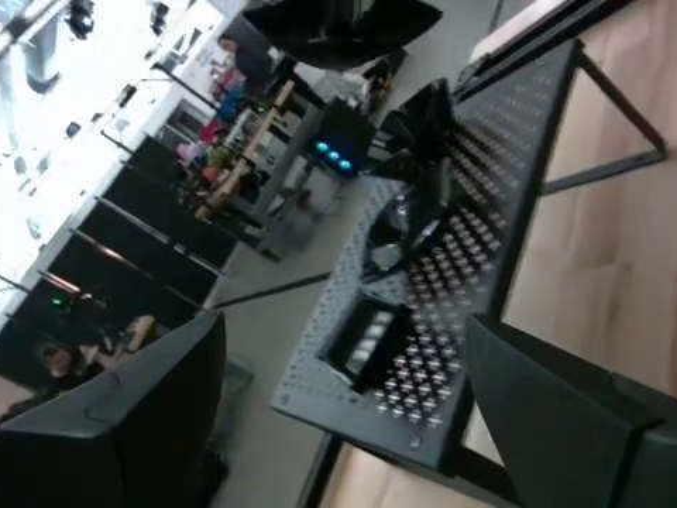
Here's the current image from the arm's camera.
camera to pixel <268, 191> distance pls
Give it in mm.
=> 3582 mm
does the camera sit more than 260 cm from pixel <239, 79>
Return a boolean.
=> true
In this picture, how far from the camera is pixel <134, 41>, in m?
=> 3.879 m
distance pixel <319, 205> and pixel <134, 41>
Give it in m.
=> 2.163 m
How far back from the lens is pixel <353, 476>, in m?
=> 0.482 m
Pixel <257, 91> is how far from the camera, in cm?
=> 387.9 cm
